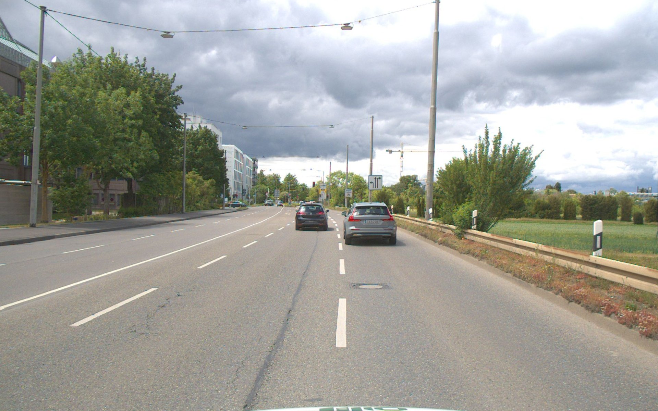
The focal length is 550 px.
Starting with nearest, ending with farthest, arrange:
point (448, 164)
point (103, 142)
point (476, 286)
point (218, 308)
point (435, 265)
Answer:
1. point (218, 308)
2. point (476, 286)
3. point (435, 265)
4. point (448, 164)
5. point (103, 142)

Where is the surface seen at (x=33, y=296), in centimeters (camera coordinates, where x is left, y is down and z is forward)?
(467, 139, 860)

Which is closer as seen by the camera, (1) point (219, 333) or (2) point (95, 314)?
(1) point (219, 333)

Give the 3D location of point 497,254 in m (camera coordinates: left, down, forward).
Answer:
(-3.78, 1.16, 12.85)

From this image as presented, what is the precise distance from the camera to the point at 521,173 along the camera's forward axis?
1680 cm

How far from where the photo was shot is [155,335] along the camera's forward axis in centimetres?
624

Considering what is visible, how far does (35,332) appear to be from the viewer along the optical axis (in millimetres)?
6398

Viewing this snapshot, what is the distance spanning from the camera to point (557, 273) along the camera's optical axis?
9.20m

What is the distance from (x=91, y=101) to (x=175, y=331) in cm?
2875

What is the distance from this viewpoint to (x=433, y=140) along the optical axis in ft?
84.6

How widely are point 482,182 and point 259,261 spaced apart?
7458 millimetres

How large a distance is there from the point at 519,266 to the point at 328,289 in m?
3.77

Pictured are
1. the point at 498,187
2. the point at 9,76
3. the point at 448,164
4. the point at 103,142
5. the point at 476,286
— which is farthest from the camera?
the point at 9,76

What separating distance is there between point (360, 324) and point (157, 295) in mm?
3708

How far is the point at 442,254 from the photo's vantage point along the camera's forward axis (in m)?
15.9

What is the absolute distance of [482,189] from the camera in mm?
17122

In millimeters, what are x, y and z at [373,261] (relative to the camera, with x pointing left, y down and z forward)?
(-1013, 1443, 14199)

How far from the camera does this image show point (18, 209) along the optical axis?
31.9m

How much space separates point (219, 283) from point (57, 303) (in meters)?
2.94

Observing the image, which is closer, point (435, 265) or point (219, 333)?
point (219, 333)

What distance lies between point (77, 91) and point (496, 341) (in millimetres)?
32351

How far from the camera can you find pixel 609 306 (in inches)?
276

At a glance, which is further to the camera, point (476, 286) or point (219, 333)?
point (476, 286)
